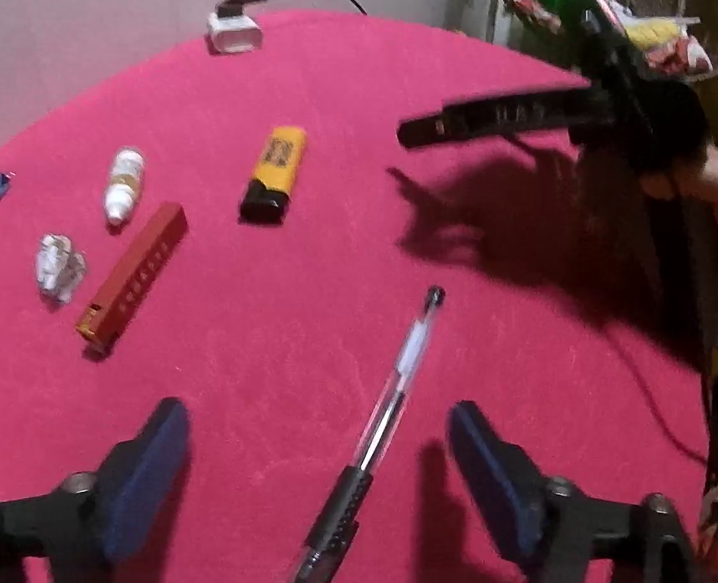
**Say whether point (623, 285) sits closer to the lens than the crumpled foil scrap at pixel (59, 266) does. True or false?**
False

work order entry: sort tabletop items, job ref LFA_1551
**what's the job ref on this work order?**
LFA_1551

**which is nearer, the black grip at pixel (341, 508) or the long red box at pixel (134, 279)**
The black grip

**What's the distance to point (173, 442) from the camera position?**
About 0.089 m

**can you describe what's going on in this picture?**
a few small items are spread out on a rounded bright pink surface, including a clear pen, a yellow lighter, a little white bottle, a long red block and a crumpled silvery scrap. two dark gripper fingers reach in from the bottom, and a black arm-like device on the right casts a shadow. there's some colorful clutter in the background at the top right.

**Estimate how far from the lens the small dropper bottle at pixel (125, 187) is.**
About 0.181 m

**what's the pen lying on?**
the pink surface

